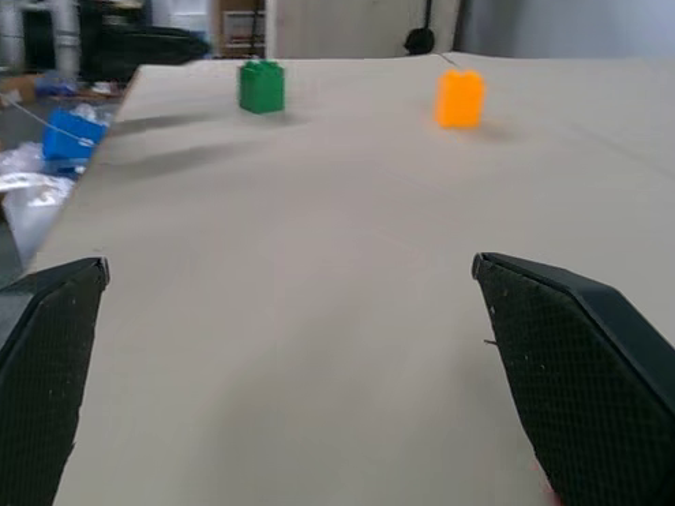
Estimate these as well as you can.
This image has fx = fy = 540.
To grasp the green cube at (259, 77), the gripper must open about 0.040 metres.
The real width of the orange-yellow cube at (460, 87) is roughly 0.037 metres.
